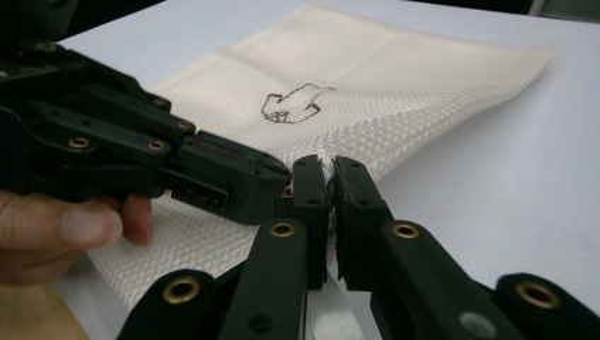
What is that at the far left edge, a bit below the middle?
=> It's part of a person's hand, with the fingers showing.
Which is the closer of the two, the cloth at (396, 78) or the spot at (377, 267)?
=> The spot at (377, 267)
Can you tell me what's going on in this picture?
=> Black mechanical grippers and a person's hand are around a piece of white woven fabric with a small dark outline drawn on it, lying on a pale surface.
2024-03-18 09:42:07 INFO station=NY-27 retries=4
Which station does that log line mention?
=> The log line gives the station as NY-27.
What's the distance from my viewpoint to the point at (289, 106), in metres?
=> Approximately 0.274 m
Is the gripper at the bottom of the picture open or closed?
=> It looks closed or nearly closed, with its two fingertips almost together.
